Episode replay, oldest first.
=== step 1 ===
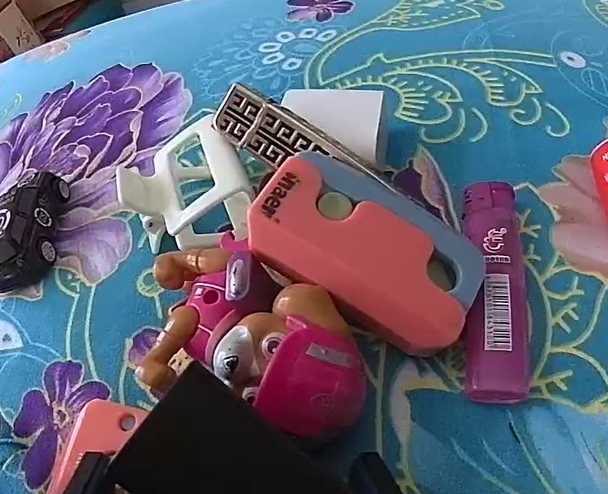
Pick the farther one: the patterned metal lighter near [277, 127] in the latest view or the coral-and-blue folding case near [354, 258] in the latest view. The patterned metal lighter
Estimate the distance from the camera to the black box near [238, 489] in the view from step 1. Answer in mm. 89mm
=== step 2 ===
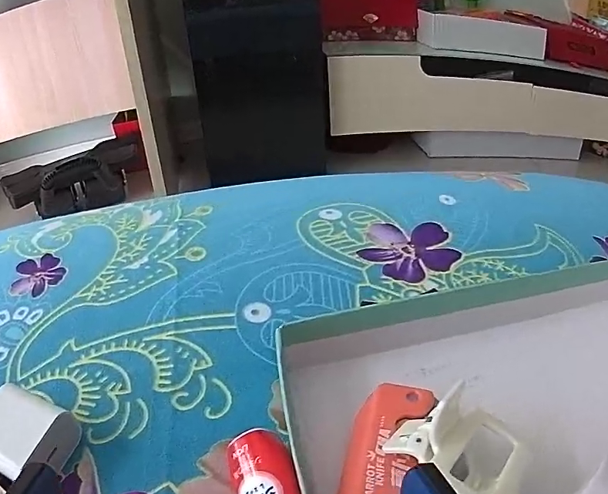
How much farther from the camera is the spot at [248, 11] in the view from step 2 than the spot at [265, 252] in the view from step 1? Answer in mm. 897mm
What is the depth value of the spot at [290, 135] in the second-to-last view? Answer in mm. 162mm
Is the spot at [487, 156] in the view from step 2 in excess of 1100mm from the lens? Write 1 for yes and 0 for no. 1
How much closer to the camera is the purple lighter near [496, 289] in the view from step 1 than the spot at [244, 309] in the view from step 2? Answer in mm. 120mm
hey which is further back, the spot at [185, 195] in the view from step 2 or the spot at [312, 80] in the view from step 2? The spot at [312, 80] in the view from step 2
